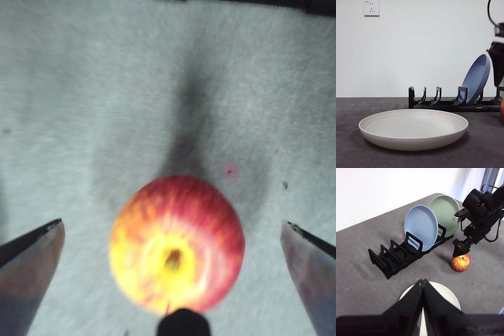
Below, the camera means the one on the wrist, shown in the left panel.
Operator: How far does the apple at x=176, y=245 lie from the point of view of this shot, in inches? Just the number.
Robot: 6.1
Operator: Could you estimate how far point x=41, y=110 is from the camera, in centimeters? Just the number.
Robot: 22.8
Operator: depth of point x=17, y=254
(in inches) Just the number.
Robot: 3.8
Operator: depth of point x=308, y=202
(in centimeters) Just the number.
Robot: 20.6
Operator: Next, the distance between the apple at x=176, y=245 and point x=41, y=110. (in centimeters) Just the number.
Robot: 14.3
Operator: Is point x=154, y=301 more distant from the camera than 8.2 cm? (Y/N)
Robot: Y
